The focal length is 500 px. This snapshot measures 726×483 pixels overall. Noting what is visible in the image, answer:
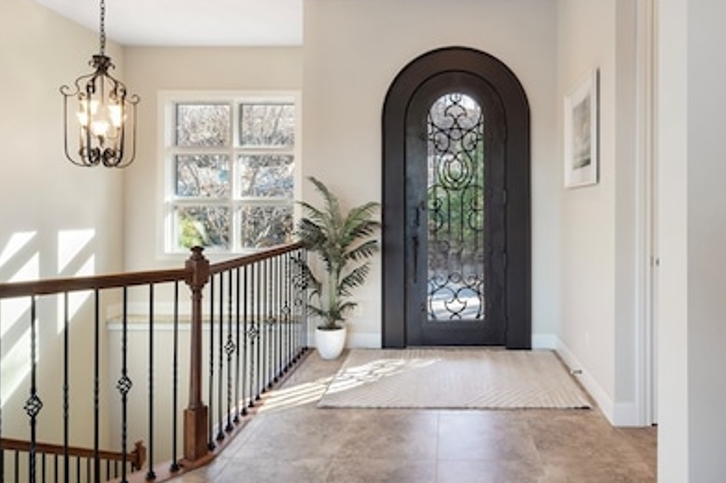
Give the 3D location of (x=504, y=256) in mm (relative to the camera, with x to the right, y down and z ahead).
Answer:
(1173, 114, 4005)

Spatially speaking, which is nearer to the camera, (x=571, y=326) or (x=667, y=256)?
(x=667, y=256)

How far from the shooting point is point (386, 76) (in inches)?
161

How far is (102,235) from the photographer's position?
213 inches

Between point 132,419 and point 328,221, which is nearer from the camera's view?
point 328,221

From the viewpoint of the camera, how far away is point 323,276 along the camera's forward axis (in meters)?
4.25

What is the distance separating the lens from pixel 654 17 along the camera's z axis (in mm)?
2392

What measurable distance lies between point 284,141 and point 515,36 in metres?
2.69

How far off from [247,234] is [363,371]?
2.49 m

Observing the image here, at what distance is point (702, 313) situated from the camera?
117 centimetres

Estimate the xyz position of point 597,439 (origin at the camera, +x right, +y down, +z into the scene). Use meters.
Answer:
(1.18, 0.99, 2.45)

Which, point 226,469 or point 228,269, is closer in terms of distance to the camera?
point 226,469

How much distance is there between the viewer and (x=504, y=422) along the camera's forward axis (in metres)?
2.70

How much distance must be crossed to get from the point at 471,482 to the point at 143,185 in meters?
4.74

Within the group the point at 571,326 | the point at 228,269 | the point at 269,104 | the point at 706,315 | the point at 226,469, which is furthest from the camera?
the point at 269,104

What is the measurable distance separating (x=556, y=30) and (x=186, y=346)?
457 centimetres

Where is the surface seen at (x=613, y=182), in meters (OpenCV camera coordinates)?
(1.35, -0.32, 2.53)

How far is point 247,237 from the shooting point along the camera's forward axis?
220 inches

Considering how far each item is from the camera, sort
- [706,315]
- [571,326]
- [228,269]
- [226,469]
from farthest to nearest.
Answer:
[571,326], [228,269], [226,469], [706,315]

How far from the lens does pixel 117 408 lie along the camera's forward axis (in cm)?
550

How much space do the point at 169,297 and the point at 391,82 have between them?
3.40 metres

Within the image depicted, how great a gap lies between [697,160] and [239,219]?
489 cm

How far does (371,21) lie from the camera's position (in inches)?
160
